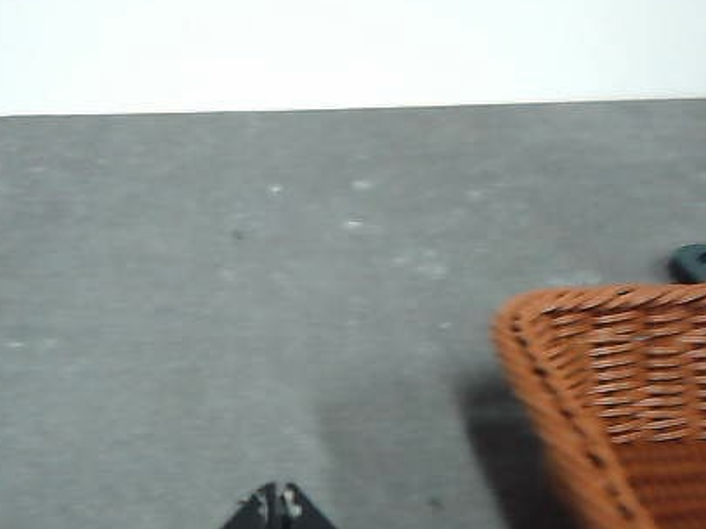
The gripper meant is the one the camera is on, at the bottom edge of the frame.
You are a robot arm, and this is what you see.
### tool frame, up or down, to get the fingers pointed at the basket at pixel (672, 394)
It's down in the gripper's frame.

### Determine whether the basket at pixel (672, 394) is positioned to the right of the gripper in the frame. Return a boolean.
true

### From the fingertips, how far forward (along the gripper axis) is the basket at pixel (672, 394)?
Estimated 173 millimetres.

